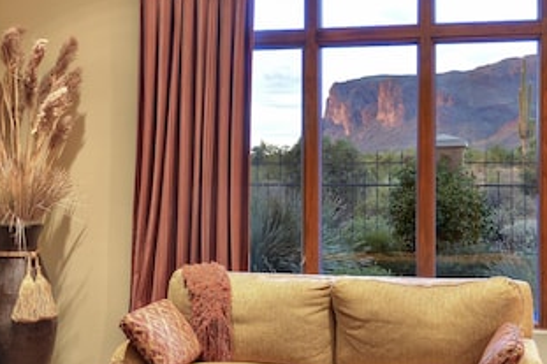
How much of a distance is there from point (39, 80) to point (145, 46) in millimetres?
657

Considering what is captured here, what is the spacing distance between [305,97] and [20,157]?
5.23ft

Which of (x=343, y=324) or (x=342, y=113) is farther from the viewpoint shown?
(x=342, y=113)

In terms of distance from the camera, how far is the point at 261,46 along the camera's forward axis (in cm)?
493

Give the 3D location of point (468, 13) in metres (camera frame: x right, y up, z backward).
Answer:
(1.04, 0.90, -4.63)

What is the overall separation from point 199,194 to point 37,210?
35.1 inches

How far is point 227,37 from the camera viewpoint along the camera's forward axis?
4.79 meters

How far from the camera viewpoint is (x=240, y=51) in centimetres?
478

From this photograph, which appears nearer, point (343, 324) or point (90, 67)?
point (343, 324)

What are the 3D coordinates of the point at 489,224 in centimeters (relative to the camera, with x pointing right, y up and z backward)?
(114, -22, -460)

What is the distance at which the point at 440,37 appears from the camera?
15.2 ft

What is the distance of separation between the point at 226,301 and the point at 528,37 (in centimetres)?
208

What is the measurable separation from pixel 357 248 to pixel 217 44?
4.48ft

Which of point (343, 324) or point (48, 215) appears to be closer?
point (343, 324)

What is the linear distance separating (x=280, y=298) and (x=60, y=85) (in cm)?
177

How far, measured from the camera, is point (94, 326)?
16.7ft

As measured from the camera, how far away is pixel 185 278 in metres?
4.26

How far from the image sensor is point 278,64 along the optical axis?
493 cm

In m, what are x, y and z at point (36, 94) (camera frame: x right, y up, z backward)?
(-1.33, 0.49, -4.87)

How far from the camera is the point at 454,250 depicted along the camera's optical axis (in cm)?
464

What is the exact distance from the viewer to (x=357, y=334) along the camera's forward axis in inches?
159
